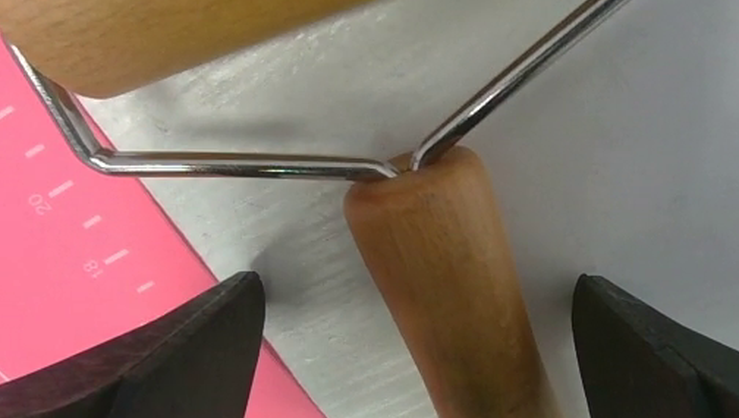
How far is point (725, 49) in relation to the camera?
0.123 meters

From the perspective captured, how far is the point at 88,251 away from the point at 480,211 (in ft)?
0.305

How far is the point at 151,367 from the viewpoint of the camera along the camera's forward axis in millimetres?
93

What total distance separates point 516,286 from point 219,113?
72mm

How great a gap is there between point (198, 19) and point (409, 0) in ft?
0.149

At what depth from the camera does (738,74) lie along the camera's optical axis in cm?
12.4

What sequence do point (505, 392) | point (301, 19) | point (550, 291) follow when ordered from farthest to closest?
point (550, 291), point (505, 392), point (301, 19)

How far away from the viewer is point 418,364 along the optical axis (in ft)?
0.430

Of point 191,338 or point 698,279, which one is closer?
point 191,338

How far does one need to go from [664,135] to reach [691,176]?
0.012 metres

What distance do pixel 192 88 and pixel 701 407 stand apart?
0.111 metres

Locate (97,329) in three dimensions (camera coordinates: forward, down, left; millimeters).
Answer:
(161, 29, 66)

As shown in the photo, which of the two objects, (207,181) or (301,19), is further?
(207,181)

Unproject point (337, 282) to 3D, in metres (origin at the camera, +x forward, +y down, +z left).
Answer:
(0.150, 0.017, 0.007)

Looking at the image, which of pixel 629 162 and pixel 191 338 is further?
pixel 629 162

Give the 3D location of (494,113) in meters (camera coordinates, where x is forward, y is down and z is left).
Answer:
(0.132, -0.020, -0.027)

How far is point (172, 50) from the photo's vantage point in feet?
0.334

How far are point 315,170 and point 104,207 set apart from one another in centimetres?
4.9

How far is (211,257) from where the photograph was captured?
0.151m

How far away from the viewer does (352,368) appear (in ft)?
0.521

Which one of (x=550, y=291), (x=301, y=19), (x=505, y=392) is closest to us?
(x=301, y=19)

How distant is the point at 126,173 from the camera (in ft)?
0.470

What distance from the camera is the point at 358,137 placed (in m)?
0.137
